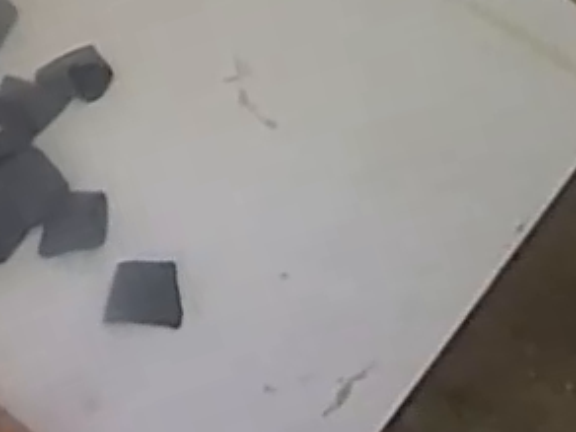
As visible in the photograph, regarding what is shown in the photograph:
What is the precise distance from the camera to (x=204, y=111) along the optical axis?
69.9 cm

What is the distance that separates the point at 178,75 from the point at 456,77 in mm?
176

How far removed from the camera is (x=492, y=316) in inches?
58.21

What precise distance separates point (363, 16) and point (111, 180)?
20.4 centimetres

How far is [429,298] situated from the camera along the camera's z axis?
2.147 feet

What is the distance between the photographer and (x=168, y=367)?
2.025 feet

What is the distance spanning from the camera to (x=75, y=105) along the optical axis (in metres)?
0.684

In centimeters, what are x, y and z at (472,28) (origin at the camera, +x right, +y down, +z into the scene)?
(11.6, -11.9, 75.5)

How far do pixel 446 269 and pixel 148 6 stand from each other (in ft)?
0.835

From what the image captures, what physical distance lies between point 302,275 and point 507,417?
87.4cm

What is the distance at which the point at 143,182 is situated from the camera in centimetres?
66.7

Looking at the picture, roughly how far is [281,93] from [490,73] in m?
0.135

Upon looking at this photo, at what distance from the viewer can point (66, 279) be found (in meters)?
0.628

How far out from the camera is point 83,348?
2.001 feet

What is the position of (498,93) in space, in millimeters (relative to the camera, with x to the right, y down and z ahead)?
(129, -75, 735)

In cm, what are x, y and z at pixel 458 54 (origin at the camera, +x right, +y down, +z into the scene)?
(10.6, -10.2, 74.6)

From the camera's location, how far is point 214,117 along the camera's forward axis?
2.287ft
